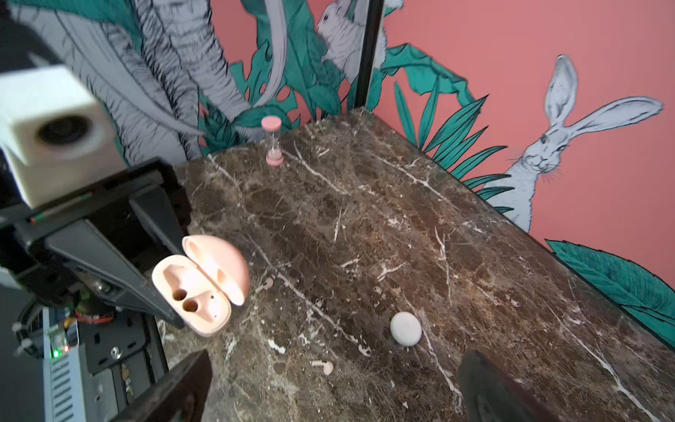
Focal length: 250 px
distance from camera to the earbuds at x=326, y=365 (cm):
35.9
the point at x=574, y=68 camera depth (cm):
46.0
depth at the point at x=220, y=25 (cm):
52.7
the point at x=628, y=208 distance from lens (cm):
46.0
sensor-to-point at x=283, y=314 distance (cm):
40.8
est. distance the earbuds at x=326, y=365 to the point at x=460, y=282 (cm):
29.3
